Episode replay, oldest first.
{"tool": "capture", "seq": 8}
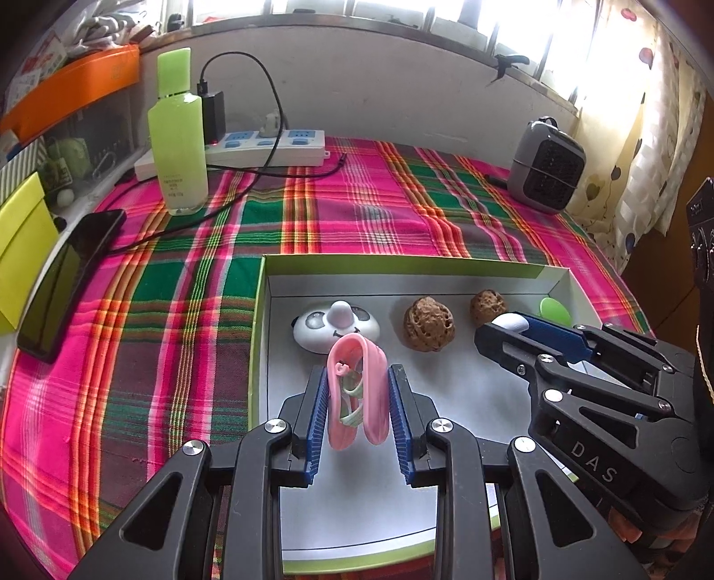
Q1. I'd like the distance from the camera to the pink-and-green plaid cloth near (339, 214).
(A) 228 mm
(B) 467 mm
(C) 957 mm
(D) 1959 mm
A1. A

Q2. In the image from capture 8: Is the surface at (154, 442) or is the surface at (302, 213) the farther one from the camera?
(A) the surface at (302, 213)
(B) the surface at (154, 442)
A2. A

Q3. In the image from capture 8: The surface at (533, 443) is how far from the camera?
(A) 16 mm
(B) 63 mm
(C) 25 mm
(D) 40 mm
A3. B

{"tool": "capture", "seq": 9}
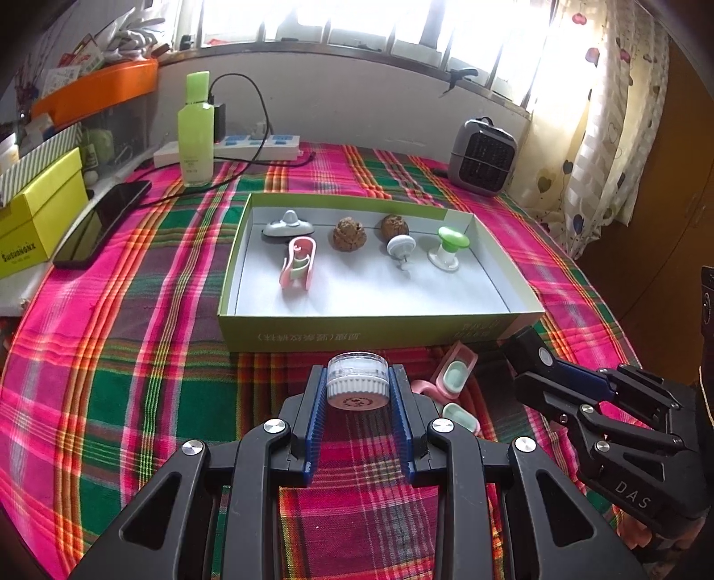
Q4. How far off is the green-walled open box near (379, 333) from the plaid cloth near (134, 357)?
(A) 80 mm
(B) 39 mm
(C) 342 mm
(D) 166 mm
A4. D

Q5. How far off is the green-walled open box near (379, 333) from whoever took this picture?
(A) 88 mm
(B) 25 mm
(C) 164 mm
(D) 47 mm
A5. C

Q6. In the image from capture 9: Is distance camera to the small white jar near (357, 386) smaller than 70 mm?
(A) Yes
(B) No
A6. B

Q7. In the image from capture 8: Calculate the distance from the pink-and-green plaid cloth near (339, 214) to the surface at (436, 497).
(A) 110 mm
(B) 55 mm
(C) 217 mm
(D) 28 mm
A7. C

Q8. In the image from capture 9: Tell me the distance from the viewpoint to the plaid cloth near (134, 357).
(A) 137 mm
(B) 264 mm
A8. A

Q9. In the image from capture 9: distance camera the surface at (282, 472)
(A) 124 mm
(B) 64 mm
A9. B

